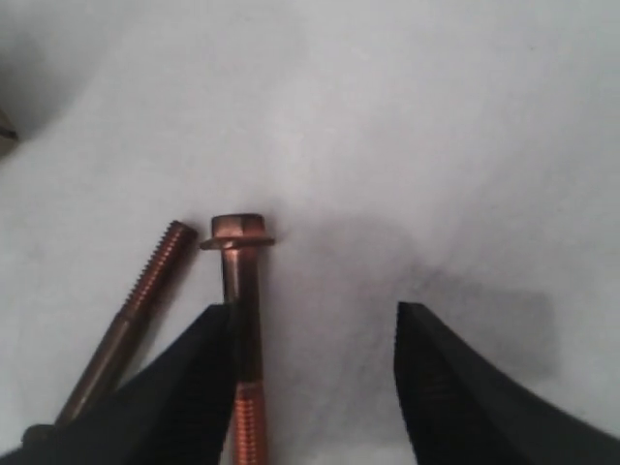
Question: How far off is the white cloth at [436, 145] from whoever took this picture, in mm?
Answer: The white cloth at [436, 145] is at a depth of 144 mm.

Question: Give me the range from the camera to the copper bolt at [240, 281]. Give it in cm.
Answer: In camera coordinates, the copper bolt at [240, 281] has a depth of 12.7 cm.

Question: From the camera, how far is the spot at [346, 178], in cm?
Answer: From the lens, the spot at [346, 178] is about 14.3 cm away.

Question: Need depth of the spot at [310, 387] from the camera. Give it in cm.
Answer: The spot at [310, 387] sits 13.6 cm from the camera.

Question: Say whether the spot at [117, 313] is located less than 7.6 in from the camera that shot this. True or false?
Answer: true

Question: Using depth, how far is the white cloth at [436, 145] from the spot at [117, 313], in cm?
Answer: The white cloth at [436, 145] and the spot at [117, 313] are 10.3 cm apart.

